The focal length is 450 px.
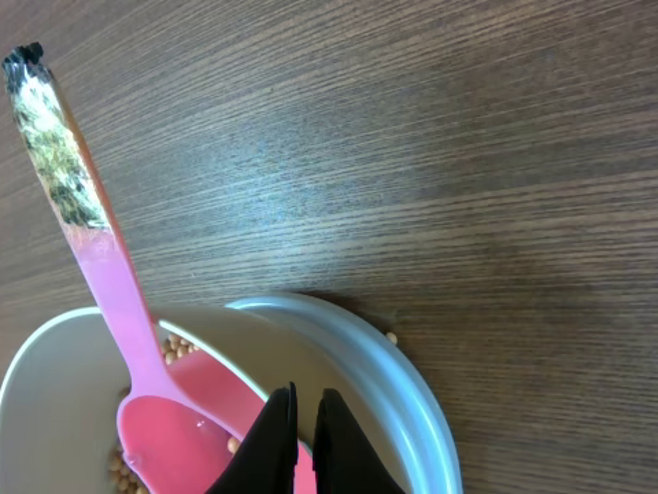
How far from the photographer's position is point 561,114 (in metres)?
0.158

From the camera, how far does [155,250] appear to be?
0.260 meters

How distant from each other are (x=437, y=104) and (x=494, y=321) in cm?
8.8

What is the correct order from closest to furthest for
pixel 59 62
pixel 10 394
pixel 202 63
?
pixel 10 394 < pixel 202 63 < pixel 59 62

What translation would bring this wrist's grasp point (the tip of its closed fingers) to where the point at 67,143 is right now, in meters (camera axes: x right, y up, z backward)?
(-0.052, 0.057, 0.001)

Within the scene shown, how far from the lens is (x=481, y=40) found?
16.7cm

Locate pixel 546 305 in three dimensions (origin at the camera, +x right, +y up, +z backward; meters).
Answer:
(0.080, -0.021, -0.166)

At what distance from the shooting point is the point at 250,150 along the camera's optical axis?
22.1 centimetres

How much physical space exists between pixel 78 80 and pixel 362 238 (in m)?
0.220

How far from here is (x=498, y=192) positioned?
0.170m

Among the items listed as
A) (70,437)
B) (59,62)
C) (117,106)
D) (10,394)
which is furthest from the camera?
(59,62)

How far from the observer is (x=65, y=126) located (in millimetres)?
92

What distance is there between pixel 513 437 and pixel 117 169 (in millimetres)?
255

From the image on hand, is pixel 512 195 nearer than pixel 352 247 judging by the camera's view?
Yes

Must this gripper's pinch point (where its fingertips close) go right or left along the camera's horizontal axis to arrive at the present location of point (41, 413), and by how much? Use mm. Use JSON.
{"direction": "left", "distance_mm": 106}

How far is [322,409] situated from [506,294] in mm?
114

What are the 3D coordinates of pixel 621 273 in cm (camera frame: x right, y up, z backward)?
(9.9, -0.9, -15.4)

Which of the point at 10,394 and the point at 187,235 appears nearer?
the point at 10,394

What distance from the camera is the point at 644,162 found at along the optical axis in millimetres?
148

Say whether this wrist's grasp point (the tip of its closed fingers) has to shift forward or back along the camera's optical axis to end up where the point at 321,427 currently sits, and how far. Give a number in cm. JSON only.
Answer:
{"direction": "back", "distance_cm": 1.8}

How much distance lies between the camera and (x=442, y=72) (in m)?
0.175

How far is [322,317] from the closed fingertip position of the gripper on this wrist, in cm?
8.8

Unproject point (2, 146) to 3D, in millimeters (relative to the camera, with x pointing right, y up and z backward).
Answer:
(-254, 78, -330)

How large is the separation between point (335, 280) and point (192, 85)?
130 mm

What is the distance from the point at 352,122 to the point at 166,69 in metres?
0.120

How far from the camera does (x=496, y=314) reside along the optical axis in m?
0.175
